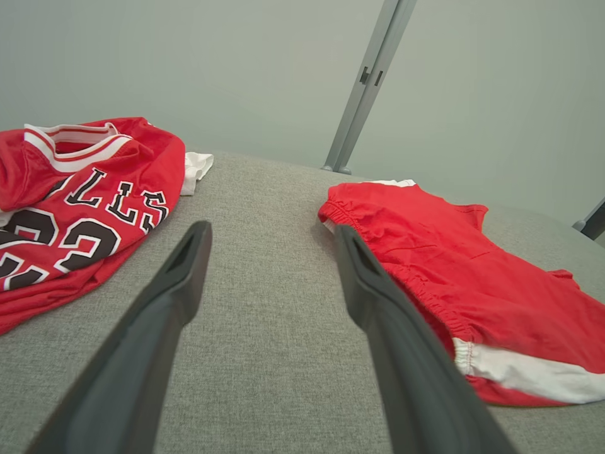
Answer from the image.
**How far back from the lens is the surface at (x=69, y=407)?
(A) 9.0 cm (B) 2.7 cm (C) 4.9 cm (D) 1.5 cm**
(C)

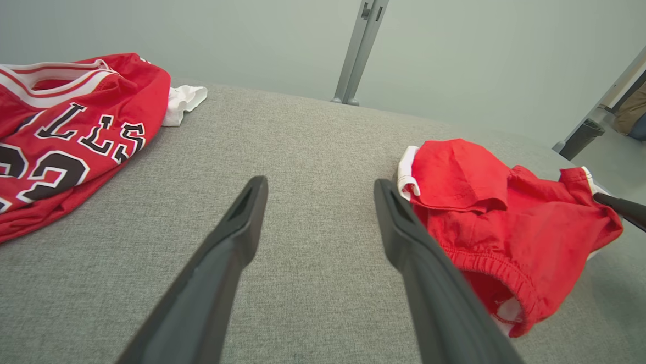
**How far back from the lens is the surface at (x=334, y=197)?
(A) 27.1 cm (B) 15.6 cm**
(A)

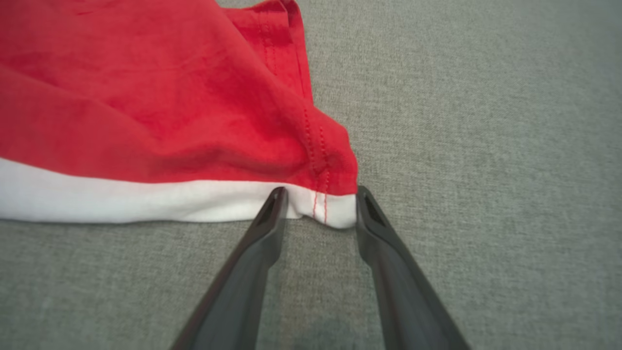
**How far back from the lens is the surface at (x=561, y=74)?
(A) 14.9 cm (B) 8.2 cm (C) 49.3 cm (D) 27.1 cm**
(A)

